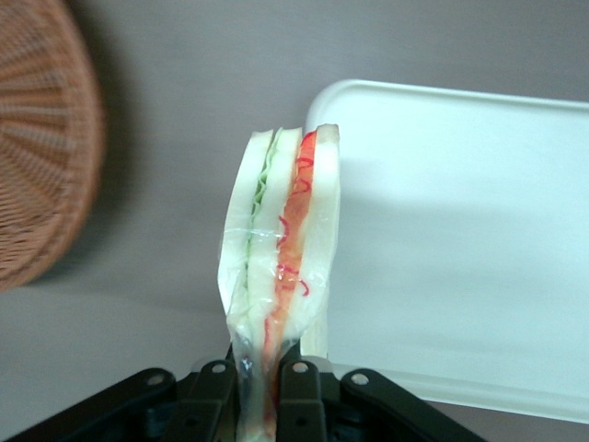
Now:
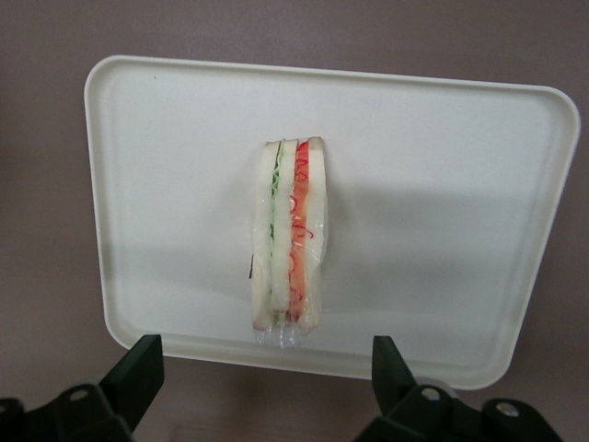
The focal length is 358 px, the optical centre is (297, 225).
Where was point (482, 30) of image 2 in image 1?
out of view
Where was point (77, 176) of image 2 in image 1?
hidden
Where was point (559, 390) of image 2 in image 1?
out of view
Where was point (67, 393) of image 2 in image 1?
on the gripper
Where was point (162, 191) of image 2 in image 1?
[371, 219]
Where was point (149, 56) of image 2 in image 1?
[384, 81]
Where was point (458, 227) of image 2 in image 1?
out of view
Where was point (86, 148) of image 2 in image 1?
hidden
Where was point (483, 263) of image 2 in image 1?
out of view
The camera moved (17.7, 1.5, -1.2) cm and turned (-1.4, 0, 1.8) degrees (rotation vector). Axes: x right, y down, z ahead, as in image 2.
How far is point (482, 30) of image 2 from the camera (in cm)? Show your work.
Same point in image 1: out of view, so can't triangulate
Depth by eye ≈ 25.2 cm
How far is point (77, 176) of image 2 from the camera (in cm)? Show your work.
Same point in image 1: hidden, so can't triangulate
Depth by eye ≈ 31.0 cm
